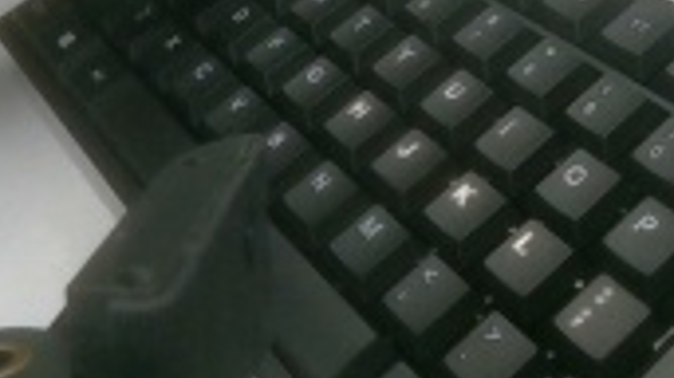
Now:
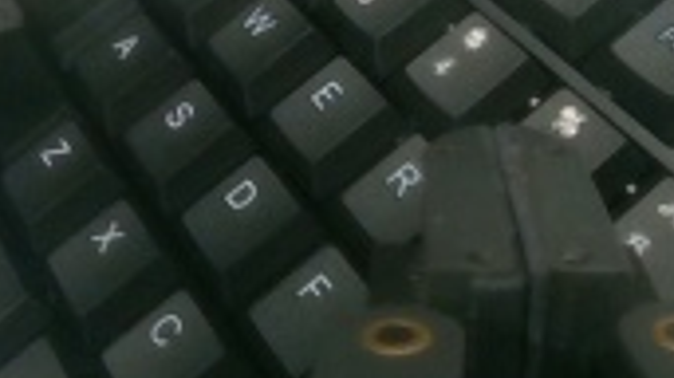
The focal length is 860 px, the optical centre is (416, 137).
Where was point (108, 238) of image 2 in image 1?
[172, 42]
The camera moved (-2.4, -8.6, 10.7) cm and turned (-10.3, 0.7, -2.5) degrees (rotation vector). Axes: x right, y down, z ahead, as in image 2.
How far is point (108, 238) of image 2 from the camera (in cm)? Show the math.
Same point in image 1: (172, 42)
Lens distortion: small
With the camera's turn undone = (172, 42) rotated by (10.3, -0.7, 2.5) degrees = (159, -132)
Parallax in y = -132 - 238 = -370 px
Pixels from centre = -132 - 137 = -269 px
Depth = (focal length * move down - pixels from centre * move ahead) / parallax = (860 * (-8.6) - (-269) * 10.7) / (-370) = (-7396 - (-2878.3)) / (-370) = -4517.7 / (-370) = 12.2 cm
